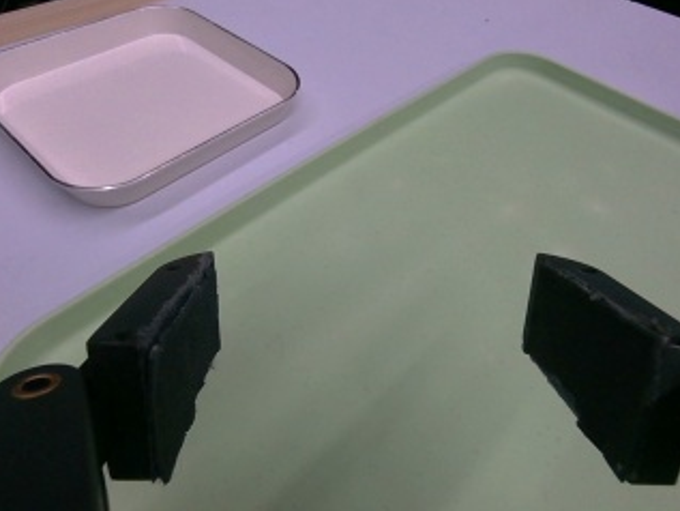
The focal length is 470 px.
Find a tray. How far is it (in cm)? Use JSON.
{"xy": [125, 97], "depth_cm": 29.1}
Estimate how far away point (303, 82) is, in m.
0.32
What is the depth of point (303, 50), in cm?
34.5
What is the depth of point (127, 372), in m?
0.07
